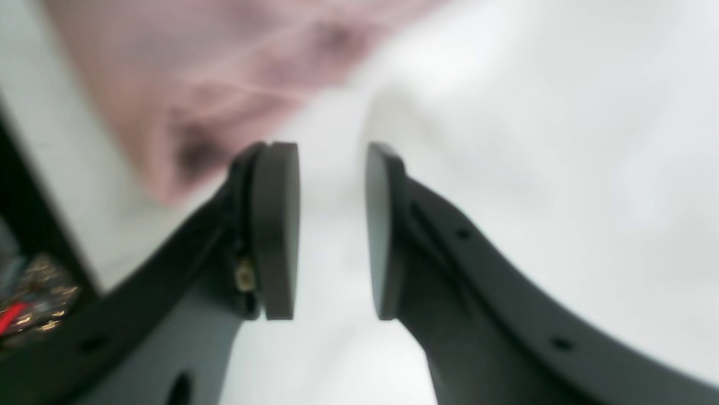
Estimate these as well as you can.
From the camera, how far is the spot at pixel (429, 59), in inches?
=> approximately 8.1 in
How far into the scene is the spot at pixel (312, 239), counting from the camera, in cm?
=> approximately 20.6 cm
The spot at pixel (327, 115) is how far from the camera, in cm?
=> approximately 21.1 cm
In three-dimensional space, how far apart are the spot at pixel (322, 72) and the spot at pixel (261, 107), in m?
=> approximately 0.037 m
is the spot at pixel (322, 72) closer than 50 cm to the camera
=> yes
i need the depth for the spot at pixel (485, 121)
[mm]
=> approximately 203 mm
